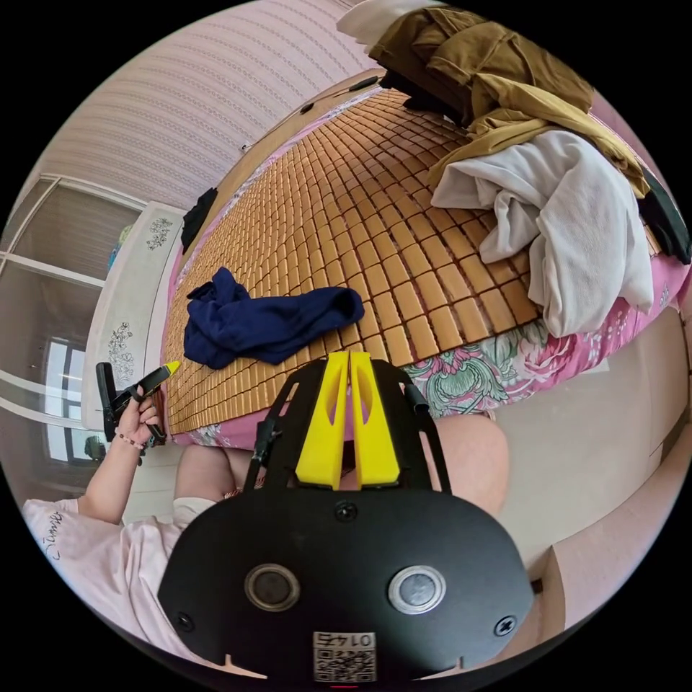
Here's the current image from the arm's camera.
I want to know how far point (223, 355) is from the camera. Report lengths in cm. 36.2 cm.
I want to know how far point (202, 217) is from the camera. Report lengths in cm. 101.4 cm.
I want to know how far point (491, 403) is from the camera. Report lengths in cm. 17.0 cm.
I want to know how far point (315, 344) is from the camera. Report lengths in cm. 25.5 cm.
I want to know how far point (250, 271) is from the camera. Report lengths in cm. 40.4 cm.
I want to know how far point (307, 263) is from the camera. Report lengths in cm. 28.8 cm.
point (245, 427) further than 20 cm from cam Yes.
